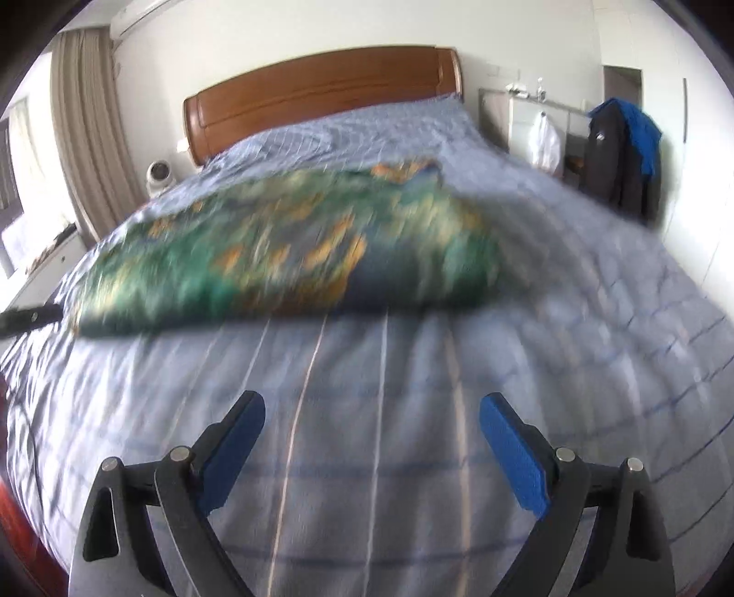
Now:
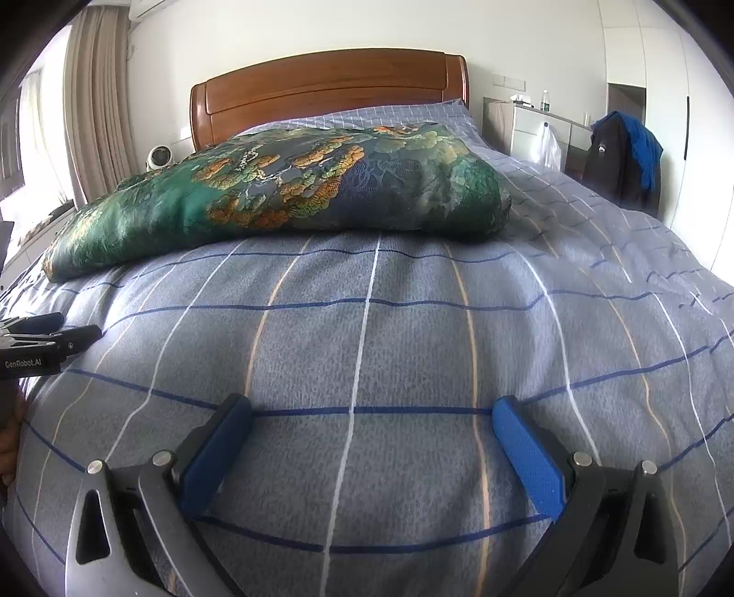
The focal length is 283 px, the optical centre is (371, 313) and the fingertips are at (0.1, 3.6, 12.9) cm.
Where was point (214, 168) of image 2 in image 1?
[231, 257]
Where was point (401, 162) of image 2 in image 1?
[400, 253]
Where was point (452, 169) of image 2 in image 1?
[445, 253]
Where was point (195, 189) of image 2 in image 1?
[218, 277]
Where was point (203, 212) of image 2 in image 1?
[228, 301]
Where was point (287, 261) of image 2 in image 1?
[311, 349]
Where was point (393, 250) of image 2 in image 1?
[398, 334]
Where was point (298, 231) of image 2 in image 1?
[314, 312]
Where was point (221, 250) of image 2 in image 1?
[251, 331]
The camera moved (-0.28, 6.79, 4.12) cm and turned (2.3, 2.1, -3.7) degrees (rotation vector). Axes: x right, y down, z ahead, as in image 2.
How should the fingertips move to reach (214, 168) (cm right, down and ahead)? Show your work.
Match in image 1: (231, 257)
Lens distortion: too large to triangulate
Estimated depth: about 18.2 cm
Right of the camera: about -12.8 cm
Down from the camera: about -11.9 cm
From the fingertips = (right, down, depth) - fingertips = (-12.8, -11.9, 18.2) - (0.1, 3.6, 12.9) = (-12.9, -15.5, 5.3) cm
If I closed now, would that point be between the fingertips? no
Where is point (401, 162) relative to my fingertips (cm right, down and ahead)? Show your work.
Match in image 1: (400, 253)
Lens distortion: too large to triangulate
Estimated depth: about 18.0 cm
Right of the camera: about 2.1 cm
Down from the camera: about -10.8 cm
From the fingertips = (right, down, depth) - fingertips = (2.1, -10.8, 18.0) - (0.1, 3.6, 12.9) = (2.0, -14.4, 5.1) cm
If I closed now, would that point be between the fingertips? no
